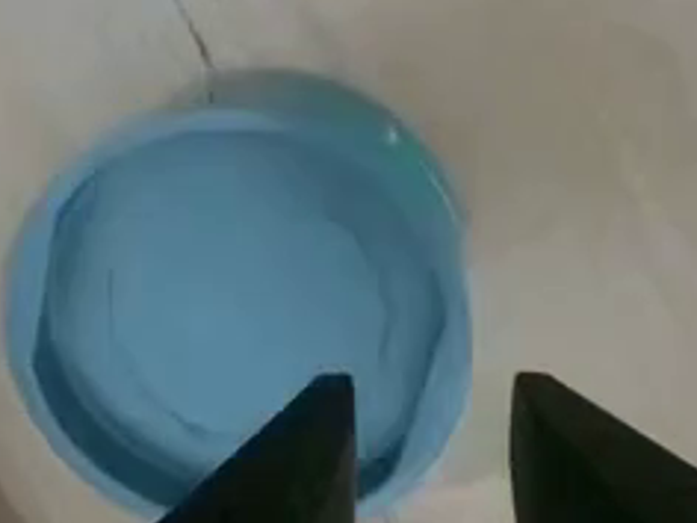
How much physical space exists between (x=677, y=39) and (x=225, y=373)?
0.084m

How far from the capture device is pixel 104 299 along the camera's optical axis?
0.467 ft

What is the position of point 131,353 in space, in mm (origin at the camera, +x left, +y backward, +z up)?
(33, -146, -14)

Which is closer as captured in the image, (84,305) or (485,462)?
(84,305)

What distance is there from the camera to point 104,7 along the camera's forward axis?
0.491 ft

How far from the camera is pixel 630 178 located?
148 mm

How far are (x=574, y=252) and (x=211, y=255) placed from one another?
0.189ft

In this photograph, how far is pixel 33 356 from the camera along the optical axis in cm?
13.5

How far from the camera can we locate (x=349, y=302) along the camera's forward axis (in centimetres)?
14.3

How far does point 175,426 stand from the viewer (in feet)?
0.490

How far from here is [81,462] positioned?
0.141 metres

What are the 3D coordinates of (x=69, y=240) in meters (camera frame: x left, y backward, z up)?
(0.041, -0.138, 0.003)

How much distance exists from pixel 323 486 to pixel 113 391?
0.077 m

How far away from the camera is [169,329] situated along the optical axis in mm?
145

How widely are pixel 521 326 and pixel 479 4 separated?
52mm

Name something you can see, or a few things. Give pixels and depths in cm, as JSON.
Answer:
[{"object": "teal can", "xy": [240, 314], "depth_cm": 14.4}]

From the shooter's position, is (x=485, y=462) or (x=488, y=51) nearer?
(x=488, y=51)
